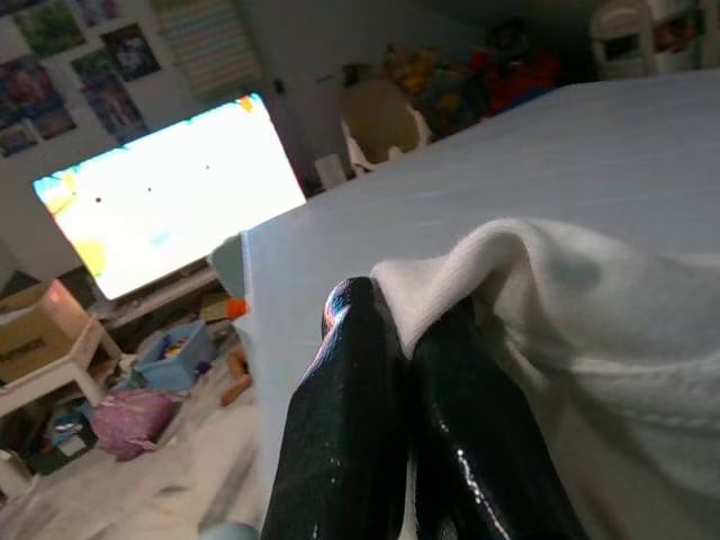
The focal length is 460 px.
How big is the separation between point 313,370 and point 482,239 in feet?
0.118

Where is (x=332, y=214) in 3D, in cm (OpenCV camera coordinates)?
(-5.0, -9.7, 78.7)

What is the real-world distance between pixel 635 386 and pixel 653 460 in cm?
1.3

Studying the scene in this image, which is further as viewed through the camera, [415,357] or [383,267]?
[383,267]

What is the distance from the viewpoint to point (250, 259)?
706 mm

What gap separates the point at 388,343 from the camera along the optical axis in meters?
0.068

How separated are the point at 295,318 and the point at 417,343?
1.229 feet

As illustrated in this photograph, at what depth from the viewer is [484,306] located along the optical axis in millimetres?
78

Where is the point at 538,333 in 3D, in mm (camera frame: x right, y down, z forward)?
(29, 10, 76)

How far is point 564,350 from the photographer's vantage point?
0.252 ft

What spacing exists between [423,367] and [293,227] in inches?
29.20

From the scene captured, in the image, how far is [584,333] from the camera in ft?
0.248

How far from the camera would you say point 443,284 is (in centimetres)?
7.4

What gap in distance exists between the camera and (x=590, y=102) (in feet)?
2.723

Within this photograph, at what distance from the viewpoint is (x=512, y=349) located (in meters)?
0.078
